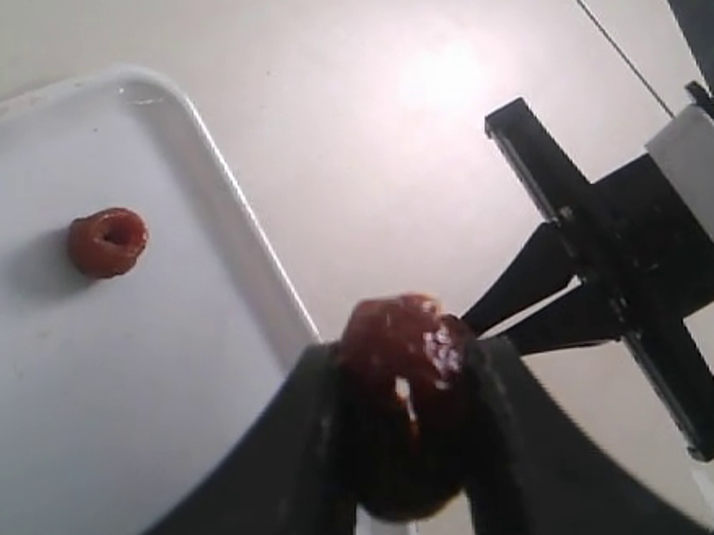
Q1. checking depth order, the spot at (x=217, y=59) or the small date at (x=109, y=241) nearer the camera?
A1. the small date at (x=109, y=241)

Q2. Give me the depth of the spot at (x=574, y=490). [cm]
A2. around 7.8 cm

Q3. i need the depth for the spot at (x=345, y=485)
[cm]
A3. around 10.7 cm

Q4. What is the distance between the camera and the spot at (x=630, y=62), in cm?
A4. around 71.3 cm

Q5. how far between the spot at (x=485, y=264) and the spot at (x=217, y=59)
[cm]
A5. around 21.1 cm

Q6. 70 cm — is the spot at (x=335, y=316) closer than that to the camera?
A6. yes

